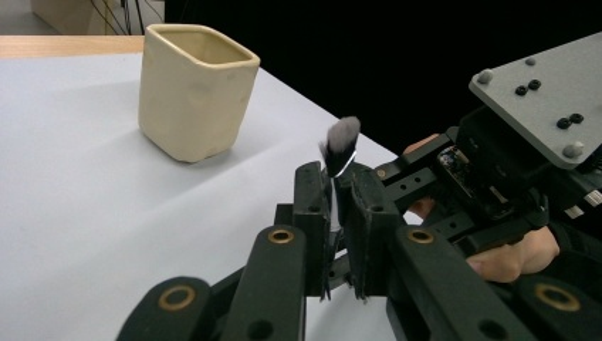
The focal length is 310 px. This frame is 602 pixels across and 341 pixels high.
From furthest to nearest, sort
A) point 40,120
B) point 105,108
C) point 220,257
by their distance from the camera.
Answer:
point 105,108
point 40,120
point 220,257

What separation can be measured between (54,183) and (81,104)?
0.116 m

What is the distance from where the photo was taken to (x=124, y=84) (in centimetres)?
36.8

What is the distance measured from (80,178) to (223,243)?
0.127 m

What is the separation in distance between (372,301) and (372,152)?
0.264 metres

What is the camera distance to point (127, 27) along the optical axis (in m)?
1.628

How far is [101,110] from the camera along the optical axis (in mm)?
318

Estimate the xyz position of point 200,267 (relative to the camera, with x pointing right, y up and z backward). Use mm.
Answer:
(-74, -72, -228)

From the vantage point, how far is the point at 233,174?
0.320 meters

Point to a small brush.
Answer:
[341, 145]

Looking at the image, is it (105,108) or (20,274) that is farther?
(105,108)

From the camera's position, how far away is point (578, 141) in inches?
4.69

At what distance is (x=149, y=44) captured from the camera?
252 millimetres

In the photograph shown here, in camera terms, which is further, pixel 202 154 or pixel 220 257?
pixel 202 154

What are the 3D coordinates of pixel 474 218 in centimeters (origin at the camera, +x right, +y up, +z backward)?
(9.5, -2.6, -16.7)

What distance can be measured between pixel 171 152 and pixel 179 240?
0.316 ft

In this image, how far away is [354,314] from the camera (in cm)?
24.6

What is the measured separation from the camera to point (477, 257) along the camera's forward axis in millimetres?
163
